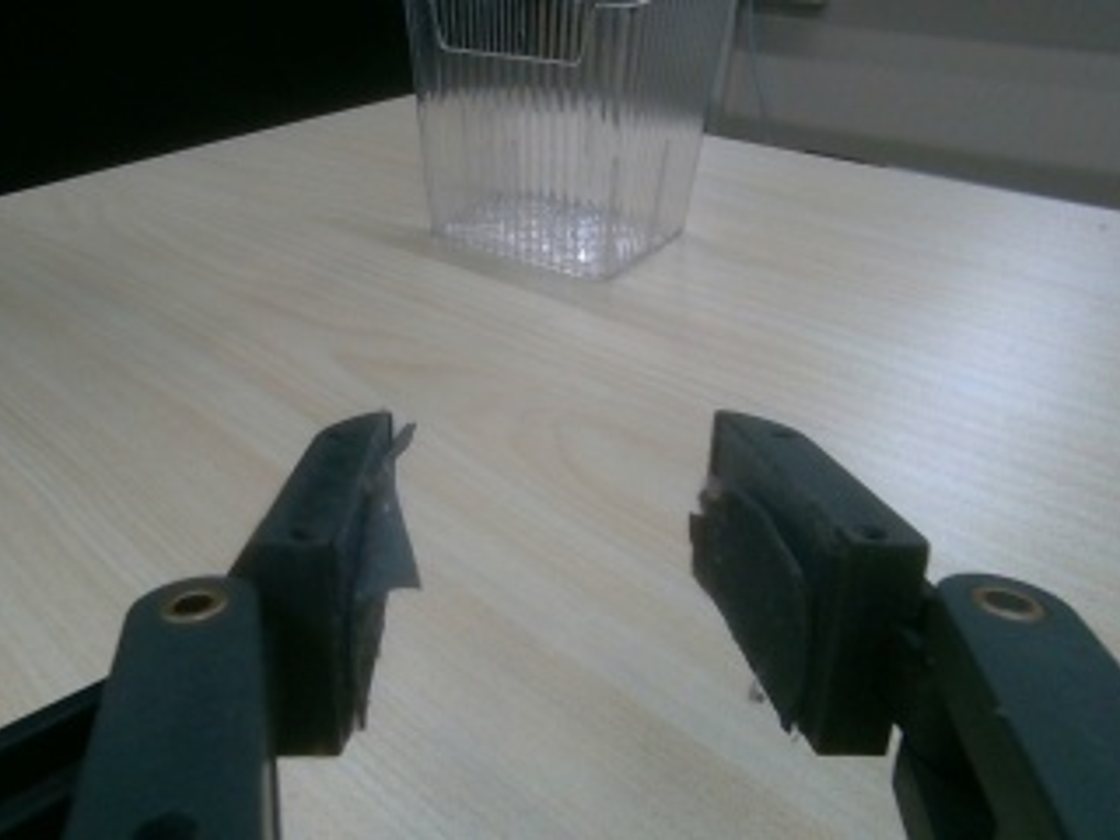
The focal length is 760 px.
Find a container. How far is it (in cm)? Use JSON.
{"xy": [561, 82], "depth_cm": 28.1}
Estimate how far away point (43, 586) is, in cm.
18.7
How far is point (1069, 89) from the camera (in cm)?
120.1
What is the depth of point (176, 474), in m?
0.22
